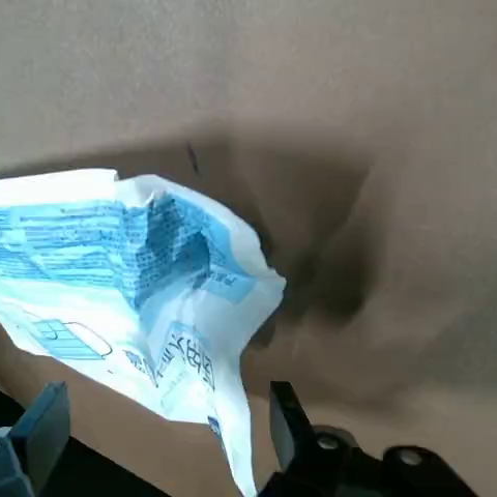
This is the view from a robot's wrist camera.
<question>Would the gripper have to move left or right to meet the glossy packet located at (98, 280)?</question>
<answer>left</answer>
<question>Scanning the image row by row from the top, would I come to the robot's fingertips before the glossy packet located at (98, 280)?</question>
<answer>no</answer>
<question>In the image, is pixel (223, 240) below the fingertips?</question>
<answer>no</answer>
